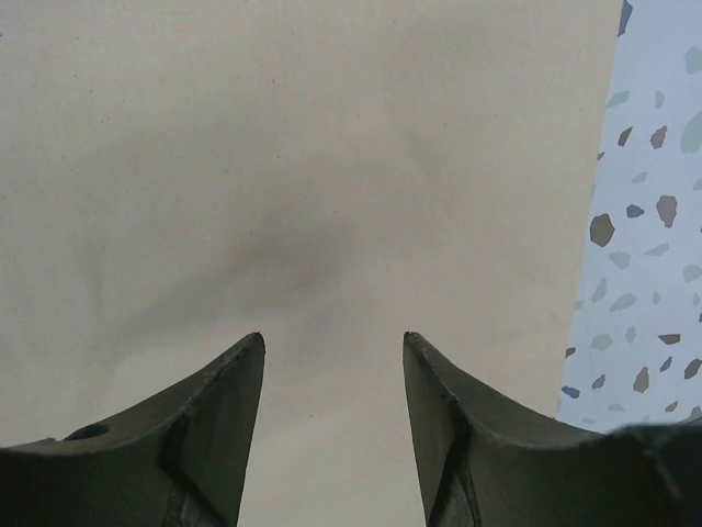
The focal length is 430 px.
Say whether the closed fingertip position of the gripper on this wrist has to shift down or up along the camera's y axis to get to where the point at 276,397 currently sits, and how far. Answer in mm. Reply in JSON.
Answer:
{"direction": "down", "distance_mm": 41}

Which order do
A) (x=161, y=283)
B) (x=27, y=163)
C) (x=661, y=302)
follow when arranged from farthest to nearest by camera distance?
(x=661, y=302) → (x=161, y=283) → (x=27, y=163)

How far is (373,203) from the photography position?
7.44 inches

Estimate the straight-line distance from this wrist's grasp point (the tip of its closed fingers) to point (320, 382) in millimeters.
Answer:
78

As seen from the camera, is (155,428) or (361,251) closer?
(155,428)

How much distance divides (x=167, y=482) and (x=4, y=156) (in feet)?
0.485

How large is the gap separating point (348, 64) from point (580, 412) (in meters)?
0.251

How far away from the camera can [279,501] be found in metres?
0.241

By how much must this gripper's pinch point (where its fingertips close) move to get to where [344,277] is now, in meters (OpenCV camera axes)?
(0.002, -0.020, 0.050)

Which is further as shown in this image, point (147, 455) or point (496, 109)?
point (496, 109)

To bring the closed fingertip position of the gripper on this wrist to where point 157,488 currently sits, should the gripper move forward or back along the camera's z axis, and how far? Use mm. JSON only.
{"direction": "back", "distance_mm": 84}

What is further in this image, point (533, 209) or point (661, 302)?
point (661, 302)

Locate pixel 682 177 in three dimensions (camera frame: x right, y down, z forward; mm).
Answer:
(172, -48, 224)

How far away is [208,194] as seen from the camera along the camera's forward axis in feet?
0.565

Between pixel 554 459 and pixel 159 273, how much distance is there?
17.2cm

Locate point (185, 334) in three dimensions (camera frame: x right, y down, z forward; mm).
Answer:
(-78, 30, 192)

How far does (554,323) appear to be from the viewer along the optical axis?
0.238 meters

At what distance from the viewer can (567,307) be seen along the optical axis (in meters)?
0.236

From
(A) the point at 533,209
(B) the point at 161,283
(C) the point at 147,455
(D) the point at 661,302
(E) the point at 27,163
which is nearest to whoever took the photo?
(C) the point at 147,455

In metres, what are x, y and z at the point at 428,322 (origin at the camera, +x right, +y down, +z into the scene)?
(0.036, 0.028, 0.218)

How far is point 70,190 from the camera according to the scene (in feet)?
0.526

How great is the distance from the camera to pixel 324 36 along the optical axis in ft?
0.525

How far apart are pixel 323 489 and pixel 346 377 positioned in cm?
7.7

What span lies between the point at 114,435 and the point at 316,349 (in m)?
0.144

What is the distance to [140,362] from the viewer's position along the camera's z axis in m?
0.192

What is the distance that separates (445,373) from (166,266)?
0.129m

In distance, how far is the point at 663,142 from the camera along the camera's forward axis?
0.214m
